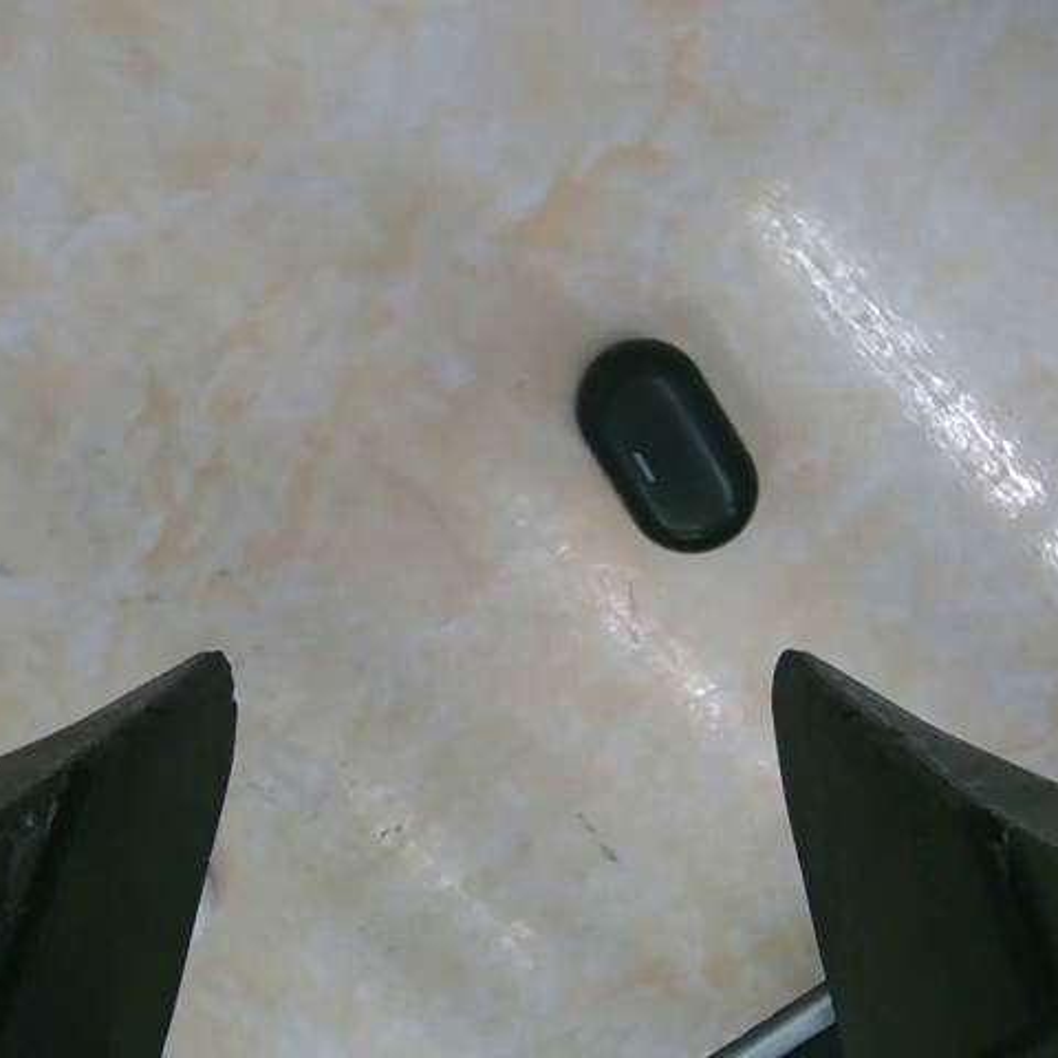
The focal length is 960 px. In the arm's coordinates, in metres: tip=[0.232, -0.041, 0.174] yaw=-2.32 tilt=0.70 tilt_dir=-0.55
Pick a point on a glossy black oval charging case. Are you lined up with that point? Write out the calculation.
Glossy black oval charging case: at (675, 461)
Where the gripper would land if it went straight down: (595, 509)
Offset right in the image ~ 0.025 m
Offset up in the image ~ 0.019 m
Image right, in the arm's axes = (cos(yaw), sin(yaw)) = (cos(-2.32), sin(-2.32)) = (-0.681, -0.732)
Image up, in the arm's axes = (-sin(yaw), cos(yaw)) = (0.732, -0.681)
Move = offset right * image right + offset up * image up = 0.025 * (-0.681, -0.732) + 0.019 * (0.732, -0.681) = (-0.003, -0.031) m
Target = tip + move = (0.232, -0.041) + (-0.003, -0.031) = (0.229, -0.072) m
Length of the move = sqrt((-0.003)**2 + (-0.031)**2) = 0.031 m
Lined up (within 0.02 m)? 0.031 >= 0.02, so no
